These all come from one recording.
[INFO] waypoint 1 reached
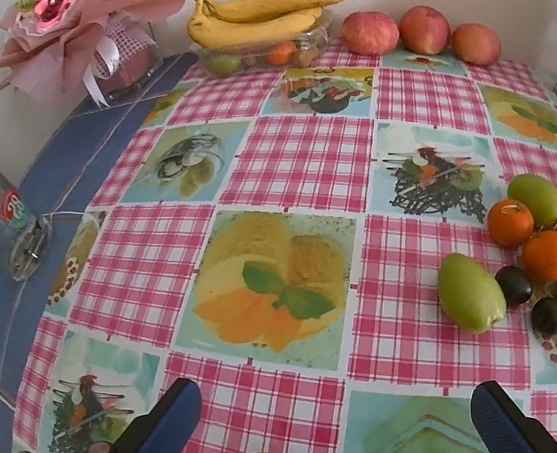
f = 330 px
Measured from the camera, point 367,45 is 15.3 inches away.
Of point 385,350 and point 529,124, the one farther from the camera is point 529,124.
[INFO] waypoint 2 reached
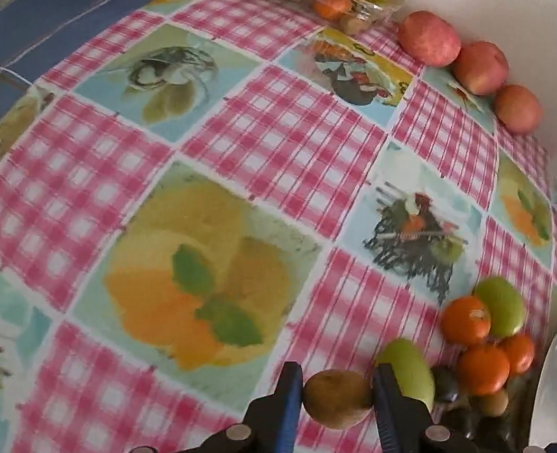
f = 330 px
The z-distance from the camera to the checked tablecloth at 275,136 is 9.4 inches.
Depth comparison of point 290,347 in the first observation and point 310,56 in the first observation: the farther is point 310,56 in the first observation.
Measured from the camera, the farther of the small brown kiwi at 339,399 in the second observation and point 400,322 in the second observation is point 400,322 in the second observation.
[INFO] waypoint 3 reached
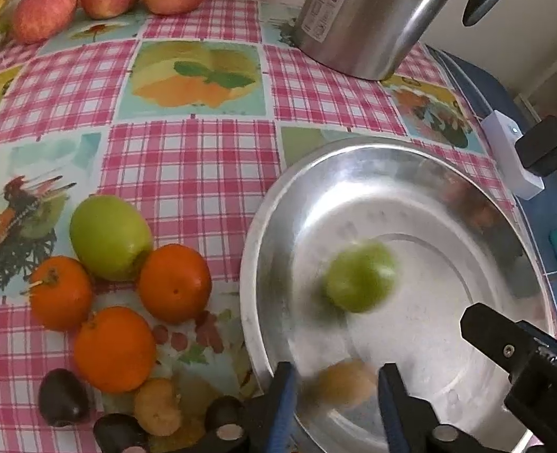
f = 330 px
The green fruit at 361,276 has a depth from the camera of 6.2 inches.
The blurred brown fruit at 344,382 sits 6.0 inches from the camera.
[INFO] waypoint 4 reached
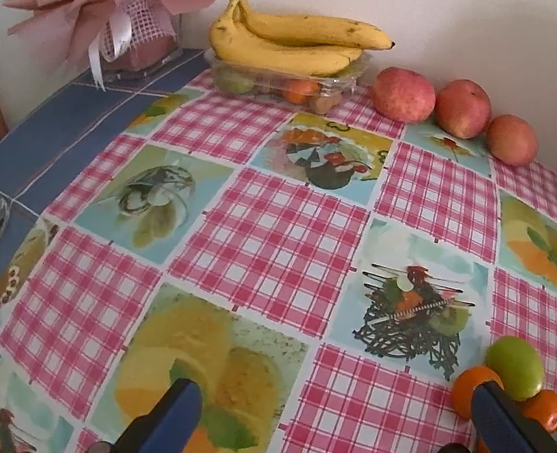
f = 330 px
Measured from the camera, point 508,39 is 11.6 inches away.
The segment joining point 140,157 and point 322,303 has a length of 9.4 inches.
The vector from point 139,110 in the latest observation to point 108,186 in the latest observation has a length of 5.5 inches.
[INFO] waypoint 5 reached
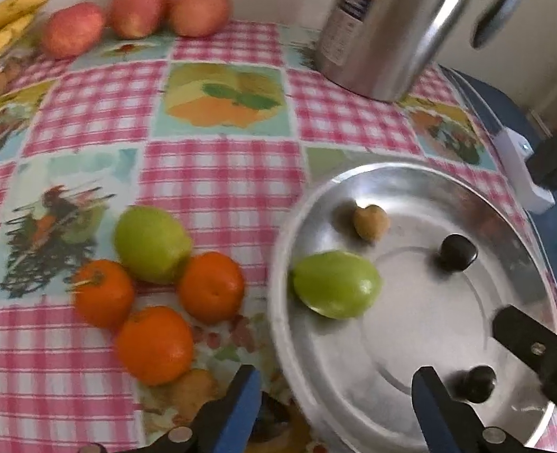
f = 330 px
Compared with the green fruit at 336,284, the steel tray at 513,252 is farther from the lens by 2.4 inches.
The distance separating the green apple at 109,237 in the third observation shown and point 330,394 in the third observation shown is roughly 5.4 inches.
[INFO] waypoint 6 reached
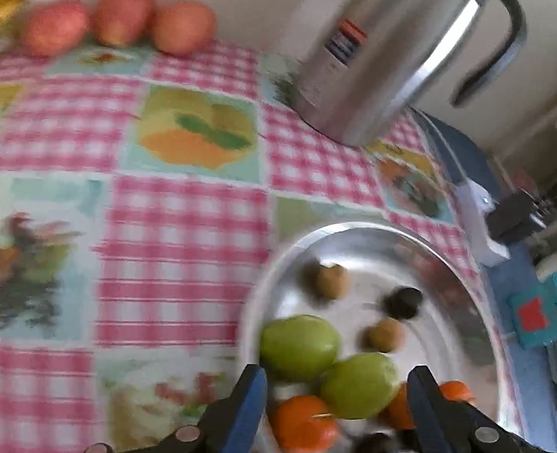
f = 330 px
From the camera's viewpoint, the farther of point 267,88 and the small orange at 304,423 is point 267,88.
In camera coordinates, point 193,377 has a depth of 6.7 inches.
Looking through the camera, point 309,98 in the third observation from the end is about 14.2 inches away.
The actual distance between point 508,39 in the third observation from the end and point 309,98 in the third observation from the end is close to 10.9 inches.
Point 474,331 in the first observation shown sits 6.1 inches from the camera.
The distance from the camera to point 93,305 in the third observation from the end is 8.4 inches.
